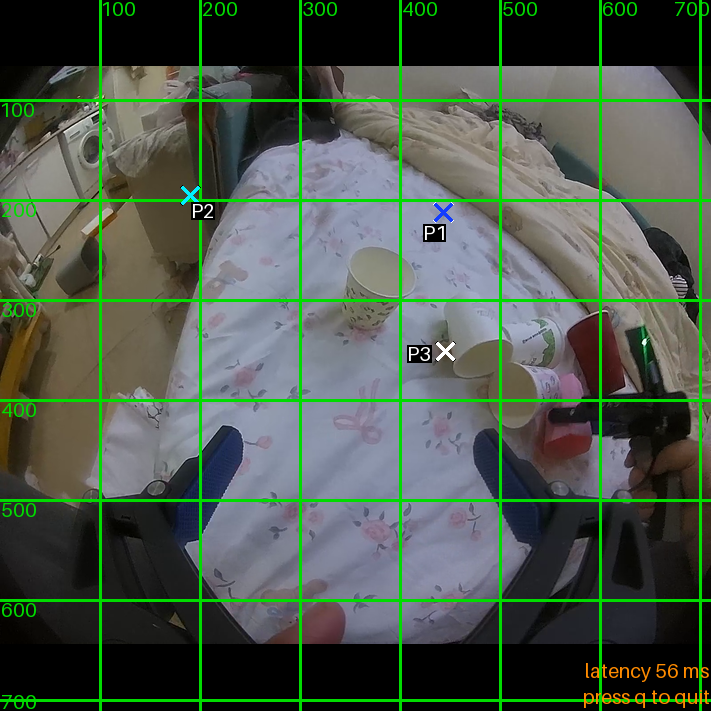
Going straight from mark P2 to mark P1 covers 632 millimetres.
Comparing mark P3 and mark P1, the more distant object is mark P1.
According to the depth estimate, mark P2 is 540 millimetres from the camera.
